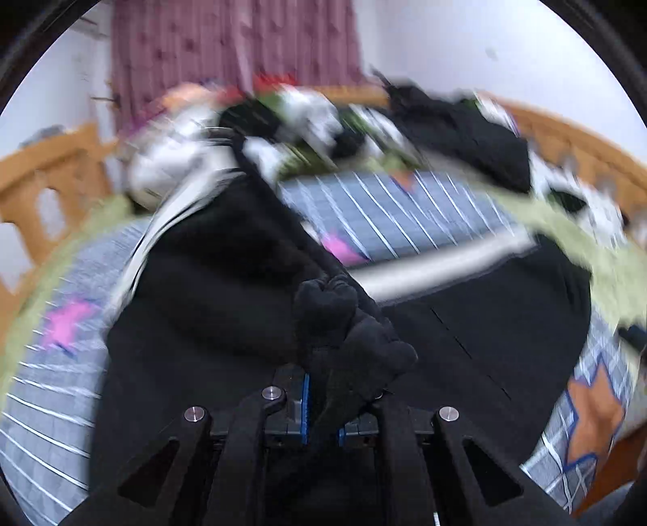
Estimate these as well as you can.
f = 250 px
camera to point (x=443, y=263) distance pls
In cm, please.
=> about 29.0 cm
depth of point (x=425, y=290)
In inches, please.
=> about 10.2 in
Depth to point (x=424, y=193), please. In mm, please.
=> about 478 mm
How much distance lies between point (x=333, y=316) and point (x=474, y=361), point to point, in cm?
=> about 18.1 cm
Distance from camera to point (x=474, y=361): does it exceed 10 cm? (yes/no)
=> yes
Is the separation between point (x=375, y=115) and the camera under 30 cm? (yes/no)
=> no
